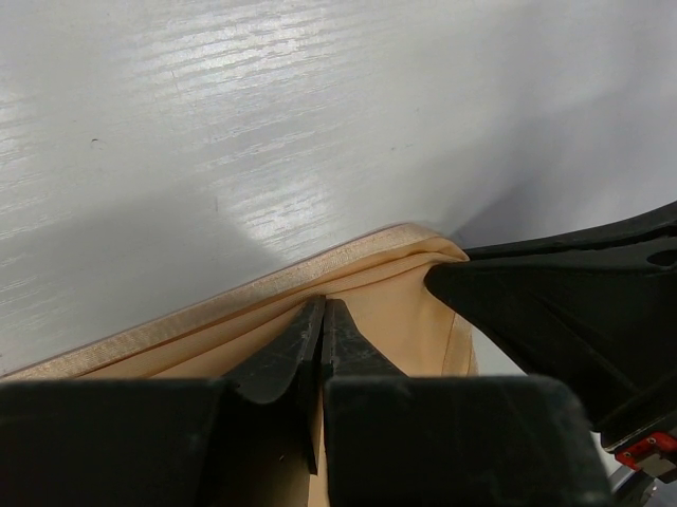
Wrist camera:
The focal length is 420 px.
| the spot at pixel [656, 114] depth estimate | 23.1cm. |
| the spot at pixel [404, 196] depth estimate | 15.9cm. |
| the spot at pixel [574, 259] depth estimate | 13.7cm. |
| the spot at pixel [88, 312] depth estimate | 11.5cm. |
| the spot at pixel [422, 145] depth estimate | 15.4cm. |
| the spot at pixel [405, 233] depth estimate | 16.2cm. |
| range the spot at pixel [88, 312] to the spot at pixel [417, 158] | 12.0cm. |
